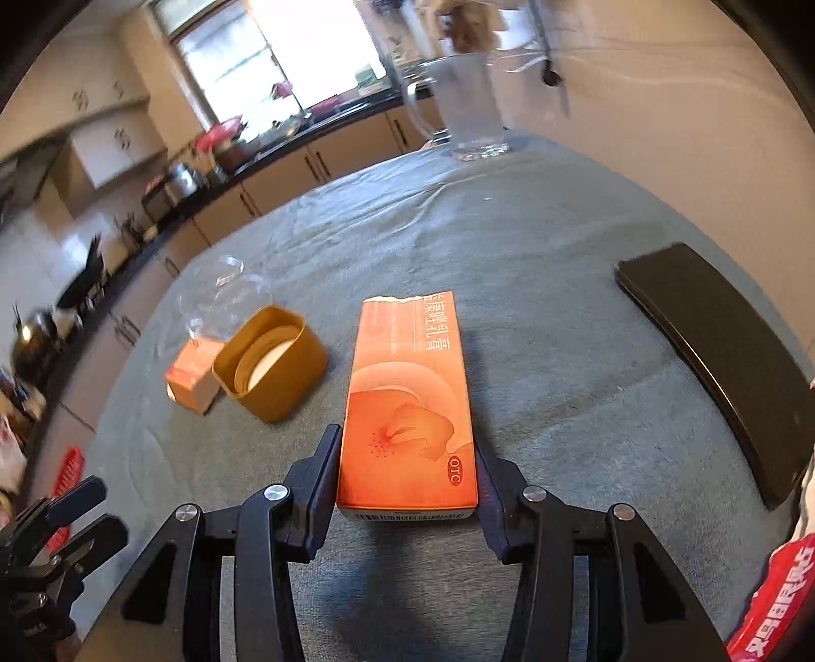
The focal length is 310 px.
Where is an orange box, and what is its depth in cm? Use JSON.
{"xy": [406, 458], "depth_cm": 10.0}
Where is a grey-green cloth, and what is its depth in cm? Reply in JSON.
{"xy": [581, 394], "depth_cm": 12.1}
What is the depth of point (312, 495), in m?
0.08
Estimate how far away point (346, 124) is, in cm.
107.0
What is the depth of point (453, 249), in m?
0.22
